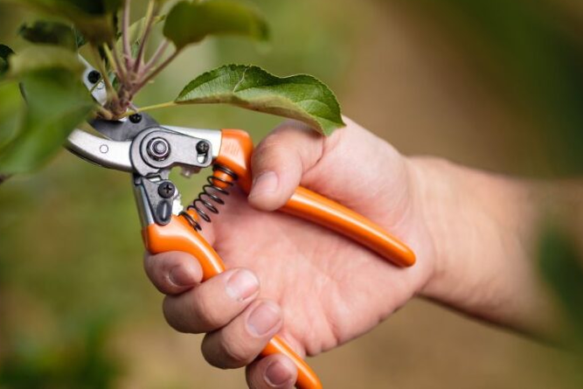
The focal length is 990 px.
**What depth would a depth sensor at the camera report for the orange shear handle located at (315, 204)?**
Close to 48 centimetres.

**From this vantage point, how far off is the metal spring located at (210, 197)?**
About 48 centimetres from the camera.

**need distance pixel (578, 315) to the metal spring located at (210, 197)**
They're about 25 centimetres apart.

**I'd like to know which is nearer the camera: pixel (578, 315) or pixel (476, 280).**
Pixel (578, 315) sits closer.

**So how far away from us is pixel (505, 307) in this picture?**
59 centimetres.

